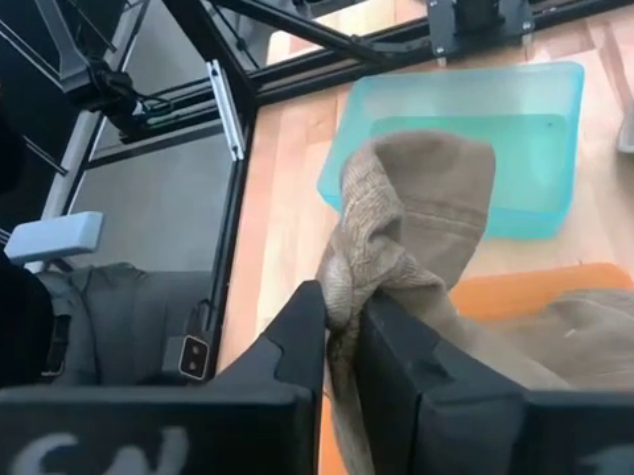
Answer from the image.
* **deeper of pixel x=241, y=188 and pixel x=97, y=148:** Pixel x=97, y=148.
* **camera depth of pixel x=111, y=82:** 28.2 inches.
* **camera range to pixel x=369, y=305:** 3.6 inches.
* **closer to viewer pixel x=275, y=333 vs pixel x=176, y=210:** Pixel x=275, y=333.
